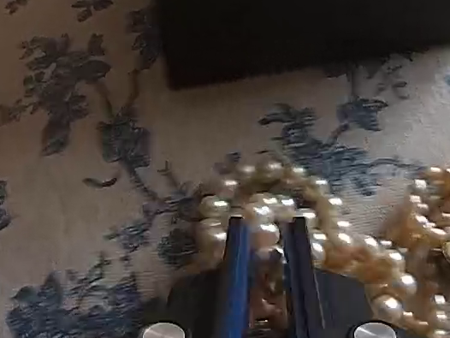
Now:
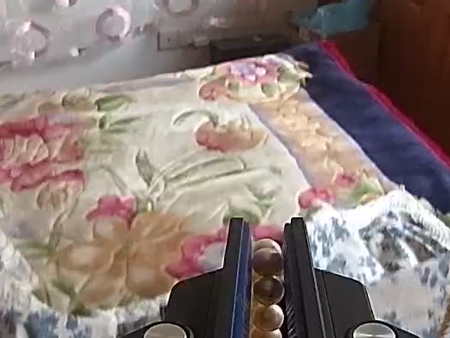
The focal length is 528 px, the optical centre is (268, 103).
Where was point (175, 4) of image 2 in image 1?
out of view
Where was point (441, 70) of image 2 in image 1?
out of view
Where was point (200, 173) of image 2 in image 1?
out of view
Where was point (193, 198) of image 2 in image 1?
out of view
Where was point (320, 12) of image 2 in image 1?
out of view
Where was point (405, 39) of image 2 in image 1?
out of view
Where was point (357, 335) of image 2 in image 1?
on the gripper
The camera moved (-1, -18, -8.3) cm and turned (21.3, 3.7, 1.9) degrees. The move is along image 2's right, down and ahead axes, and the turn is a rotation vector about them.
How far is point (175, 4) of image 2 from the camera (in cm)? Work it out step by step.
In image 1: out of view, so can't triangulate
Depth: about 213.4 cm
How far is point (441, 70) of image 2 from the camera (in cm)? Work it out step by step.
In image 1: out of view, so can't triangulate
Depth: about 176.7 cm
